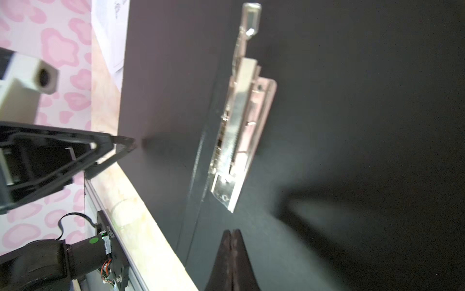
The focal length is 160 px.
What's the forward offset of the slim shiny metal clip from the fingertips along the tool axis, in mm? 45 mm.
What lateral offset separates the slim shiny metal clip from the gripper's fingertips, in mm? Right by 8 mm.
